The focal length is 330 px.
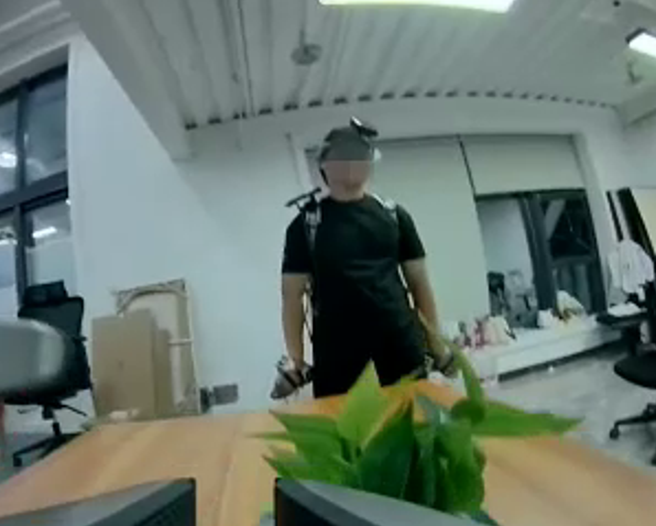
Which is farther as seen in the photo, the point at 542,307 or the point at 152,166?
the point at 542,307

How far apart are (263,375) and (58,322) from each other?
178.3cm

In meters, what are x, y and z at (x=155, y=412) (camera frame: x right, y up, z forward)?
(-1.411, -1.244, 2.322)

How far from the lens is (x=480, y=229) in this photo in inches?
150.03

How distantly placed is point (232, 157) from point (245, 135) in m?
0.256

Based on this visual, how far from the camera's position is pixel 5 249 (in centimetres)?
281.5

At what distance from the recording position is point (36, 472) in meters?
0.430

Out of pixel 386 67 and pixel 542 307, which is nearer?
pixel 386 67

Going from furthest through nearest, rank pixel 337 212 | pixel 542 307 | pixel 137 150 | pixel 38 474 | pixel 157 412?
1. pixel 542 307
2. pixel 137 150
3. pixel 157 412
4. pixel 337 212
5. pixel 38 474

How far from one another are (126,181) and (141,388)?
79.58 inches

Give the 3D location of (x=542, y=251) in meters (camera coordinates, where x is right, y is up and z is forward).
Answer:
(2.594, 0.195, 3.925)

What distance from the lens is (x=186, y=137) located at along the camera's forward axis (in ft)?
9.576

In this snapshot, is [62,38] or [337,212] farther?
[62,38]

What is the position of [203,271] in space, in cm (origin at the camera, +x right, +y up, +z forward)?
(-111.9, -6.1, 288.3)

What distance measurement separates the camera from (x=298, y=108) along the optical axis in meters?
3.222

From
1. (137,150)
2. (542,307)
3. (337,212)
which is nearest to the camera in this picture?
(337,212)

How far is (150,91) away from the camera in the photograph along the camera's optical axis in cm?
204.2

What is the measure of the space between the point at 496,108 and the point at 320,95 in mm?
2050

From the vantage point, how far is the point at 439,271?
3545mm

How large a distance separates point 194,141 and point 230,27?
1299 mm

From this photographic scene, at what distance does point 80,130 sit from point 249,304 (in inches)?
103.93

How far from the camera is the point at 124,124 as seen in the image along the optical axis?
2.951 meters

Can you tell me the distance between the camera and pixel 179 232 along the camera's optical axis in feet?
9.502
